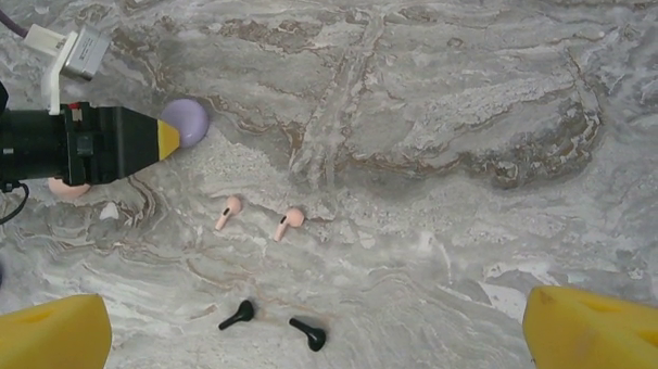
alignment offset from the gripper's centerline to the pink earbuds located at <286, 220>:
0.022 m left, 0.134 m down
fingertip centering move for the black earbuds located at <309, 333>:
0.002 m left, 0.188 m down
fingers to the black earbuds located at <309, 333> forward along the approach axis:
0.159 m
